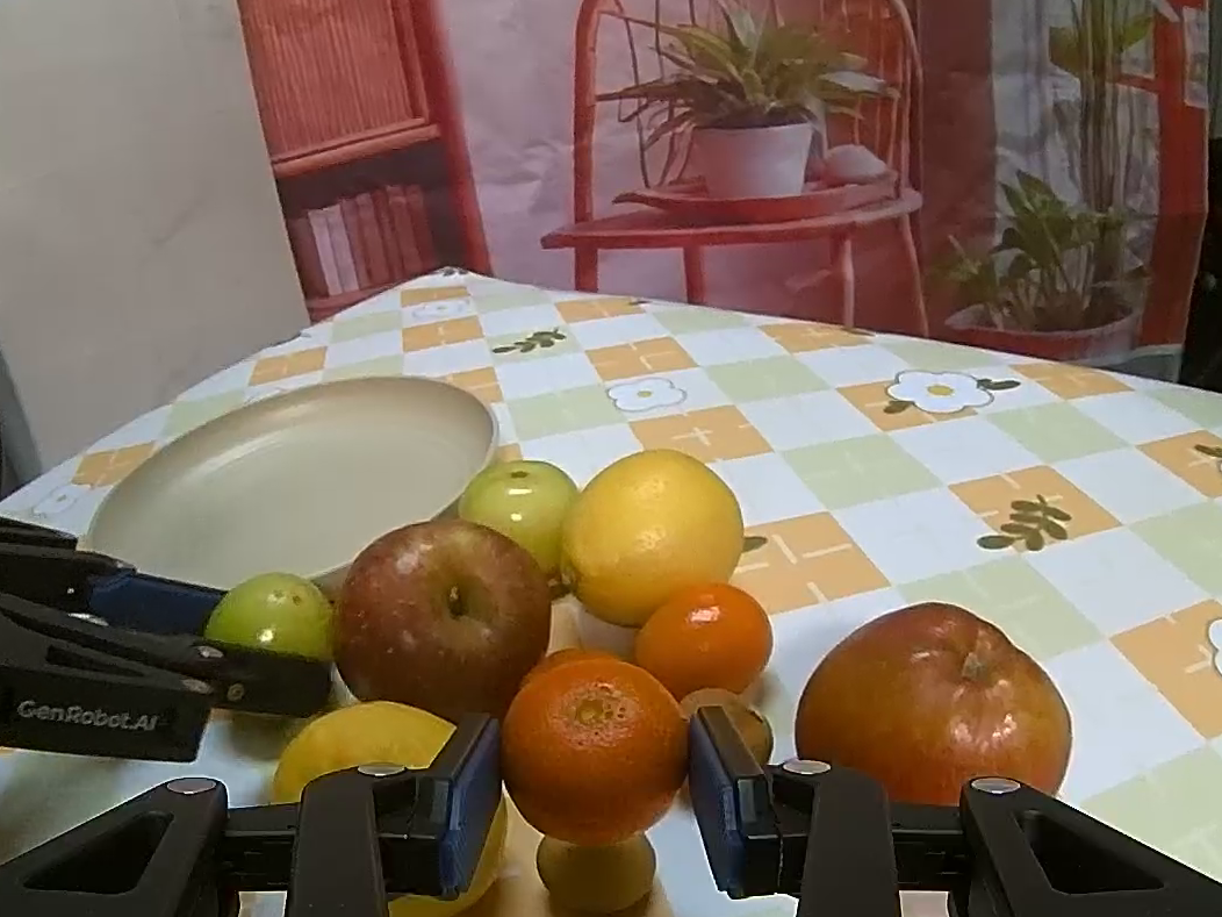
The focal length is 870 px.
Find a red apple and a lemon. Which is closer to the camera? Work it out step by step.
Red apple: pixel (444, 608), depth ~ 23.8 cm
Lemon: pixel (656, 524), depth ~ 27.0 cm
Compare the depths: 23.8 < 27.0
Closer: red apple
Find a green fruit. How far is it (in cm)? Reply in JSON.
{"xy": [520, 498], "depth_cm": 30.5}
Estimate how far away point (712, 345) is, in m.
0.507
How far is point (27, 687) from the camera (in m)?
0.150
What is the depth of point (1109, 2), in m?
0.827
